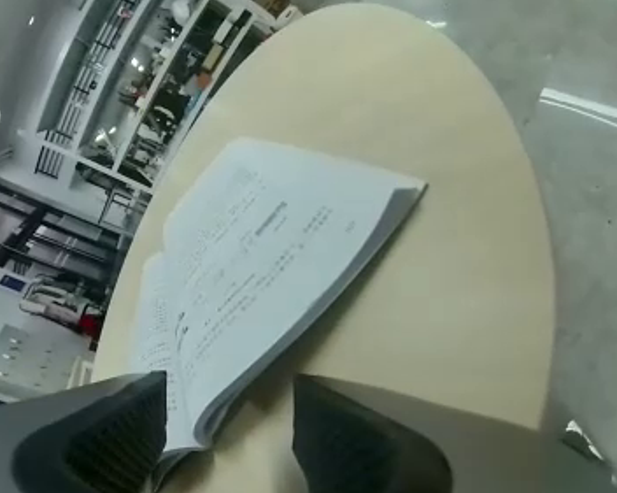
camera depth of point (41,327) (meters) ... 2.88
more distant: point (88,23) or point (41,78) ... point (41,78)
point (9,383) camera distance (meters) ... 1.72
